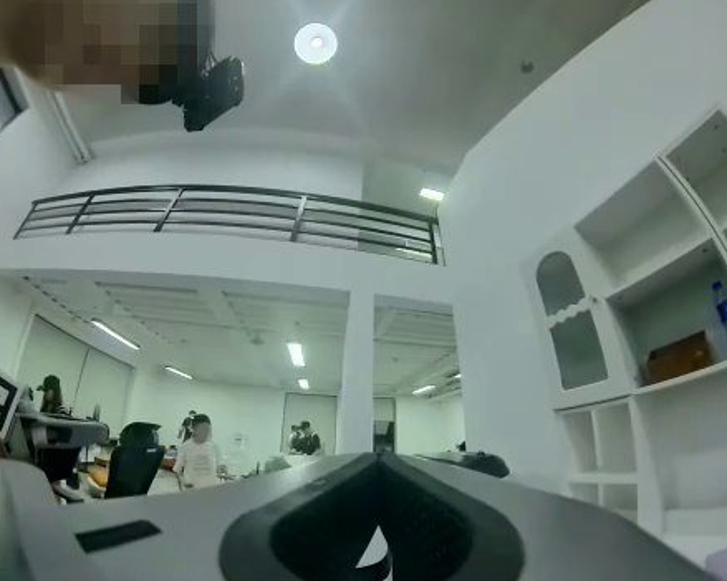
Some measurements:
depth from camera for the spot at (x=371, y=373)
I need it in meters. Leave out the unit.
1.84

Which is closest to the camera between the spot at (x=325, y=331) and the spot at (x=356, y=441)?
spot at (x=356, y=441)

Out of the spot at (x=424, y=179) and the spot at (x=325, y=343), which one is the farther away?
spot at (x=424, y=179)

depth of the spot at (x=534, y=376)
I need it in meters. Leave out the unit.
1.17

Compute the norm of the vector from the spot at (x=534, y=376) to the spot at (x=325, y=343). I need it in meters. Leave out the unit.
3.17

What depth would a depth sensor at the camera report for the spot at (x=277, y=313)? I need it in meters. Leave out the unit.
3.10

The spot at (x=356, y=441) from the spot at (x=277, y=313), distance? I need it in meters. Leave out the unit.
2.01

